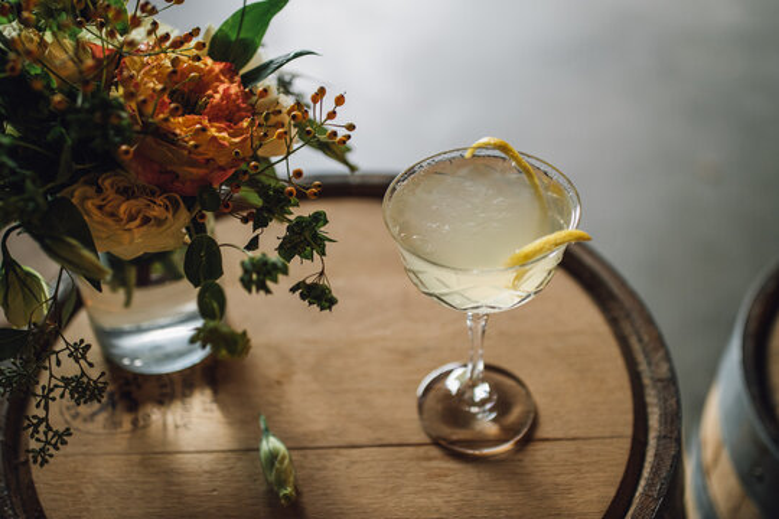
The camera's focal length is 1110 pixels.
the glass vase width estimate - 0.073 meters
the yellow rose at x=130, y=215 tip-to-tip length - 0.058 meters
